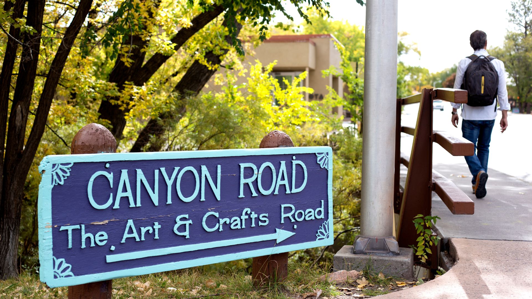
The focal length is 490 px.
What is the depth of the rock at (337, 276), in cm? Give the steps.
Endpoints: (321, 280), (359, 272)
Real size ≈ 30.0 cm
Size in the image = √((359 - 321)² + (280 - 272)²) = 39 px
Depth = focal length · real size / size in the image = 490 · 30.0 / 39 = 376.9 cm
